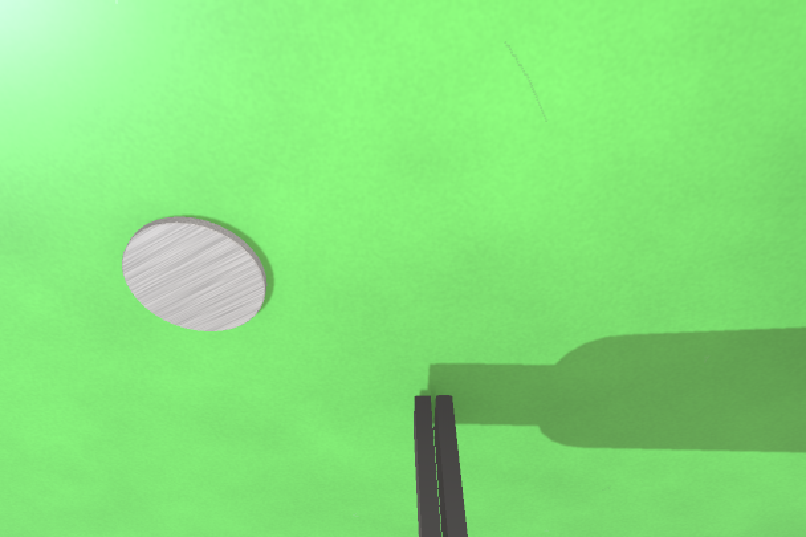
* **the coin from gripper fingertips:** 57 mm
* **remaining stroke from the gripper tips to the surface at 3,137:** 5 mm
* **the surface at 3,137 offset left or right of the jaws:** Left by 67 mm
